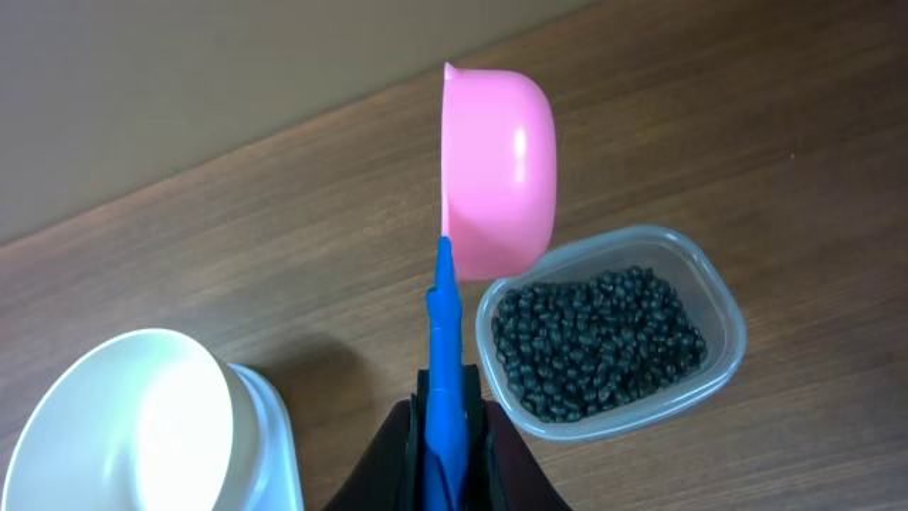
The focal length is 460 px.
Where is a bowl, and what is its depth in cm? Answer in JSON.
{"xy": [644, 246], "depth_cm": 32.0}
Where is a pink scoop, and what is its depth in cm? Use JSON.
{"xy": [500, 169], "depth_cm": 12.7}
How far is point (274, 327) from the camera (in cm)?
42.6
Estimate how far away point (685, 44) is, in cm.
46.0
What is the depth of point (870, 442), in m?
0.301
